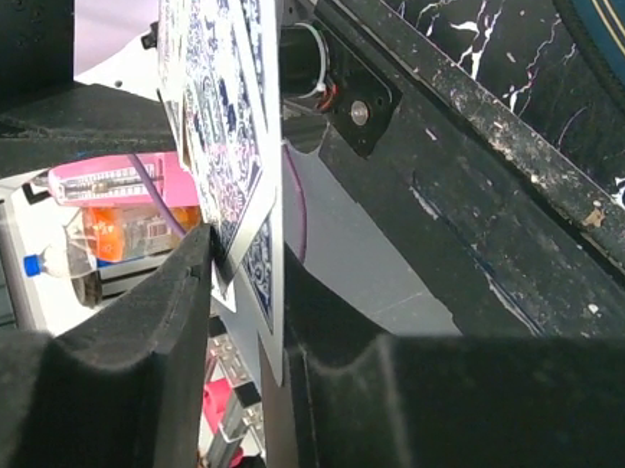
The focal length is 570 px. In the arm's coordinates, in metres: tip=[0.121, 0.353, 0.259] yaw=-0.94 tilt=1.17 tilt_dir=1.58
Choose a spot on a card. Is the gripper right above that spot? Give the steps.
Card: at (235, 177)
Spot straight below the gripper: right of the image
Error right in the image ≈ 0.025 m, ignoring height (the point only appears left of the landing spot because of the viewpoint)
Error up in the image ≈ 0.025 m
Image right, in the arm's axes = (cos(yaw), sin(yaw)) = (cos(-0.94), sin(-0.94)) = (0.590, -0.808)
Image up, in the arm's axes = (-sin(yaw), cos(yaw)) = (0.808, 0.590)
Move = error right · image right + error up · image up = 0.025 · (0.590, -0.808) + 0.025 · (0.808, 0.590) = (0.035, -0.005) m
New position = tip + move = (0.121, 0.353) + (0.035, -0.005) = (0.156, 0.348) m
Distance to move = √(0.035² + (-0.005)²) = 0.035 m
Lined up (within 0.02 m)? 0.035 ≥ 0.02, so no
